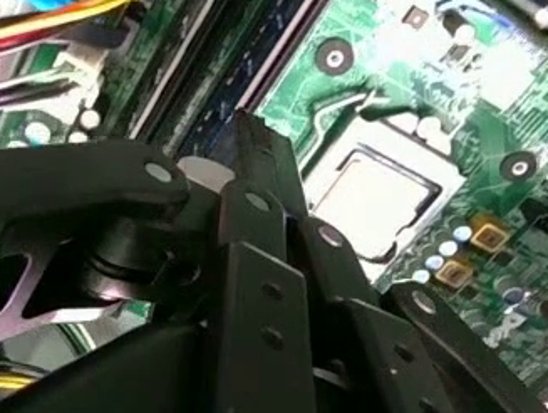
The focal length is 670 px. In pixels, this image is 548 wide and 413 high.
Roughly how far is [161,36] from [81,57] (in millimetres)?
27

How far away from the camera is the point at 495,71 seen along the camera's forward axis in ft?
0.69

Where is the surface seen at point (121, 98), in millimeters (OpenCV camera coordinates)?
(-47, -33, 201)

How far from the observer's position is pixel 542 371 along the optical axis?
0.29 m

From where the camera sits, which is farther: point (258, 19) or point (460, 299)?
point (460, 299)

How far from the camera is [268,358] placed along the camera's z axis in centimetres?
7.9

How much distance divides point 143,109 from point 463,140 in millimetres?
105

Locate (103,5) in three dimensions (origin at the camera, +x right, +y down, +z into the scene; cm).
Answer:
(-4.1, -4.8, 15.6)

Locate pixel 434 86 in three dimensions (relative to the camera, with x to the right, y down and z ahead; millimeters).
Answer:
(50, -38, 213)

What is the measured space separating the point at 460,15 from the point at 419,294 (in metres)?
0.10

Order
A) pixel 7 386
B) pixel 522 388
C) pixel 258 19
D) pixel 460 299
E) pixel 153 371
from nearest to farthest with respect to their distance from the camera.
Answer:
pixel 153 371 < pixel 522 388 < pixel 258 19 < pixel 7 386 < pixel 460 299

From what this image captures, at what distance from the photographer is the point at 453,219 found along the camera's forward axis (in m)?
0.24

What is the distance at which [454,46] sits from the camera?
8.10 inches

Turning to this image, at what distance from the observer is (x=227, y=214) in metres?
0.11

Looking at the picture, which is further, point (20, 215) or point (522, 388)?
point (522, 388)

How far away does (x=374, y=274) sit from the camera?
0.24 m

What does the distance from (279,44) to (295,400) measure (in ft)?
0.44

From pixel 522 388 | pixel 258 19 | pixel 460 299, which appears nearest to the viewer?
pixel 522 388

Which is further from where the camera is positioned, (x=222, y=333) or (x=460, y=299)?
(x=460, y=299)

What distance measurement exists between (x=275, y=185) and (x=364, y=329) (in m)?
0.05

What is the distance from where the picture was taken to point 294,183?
146 millimetres

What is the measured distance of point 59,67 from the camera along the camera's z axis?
176 millimetres
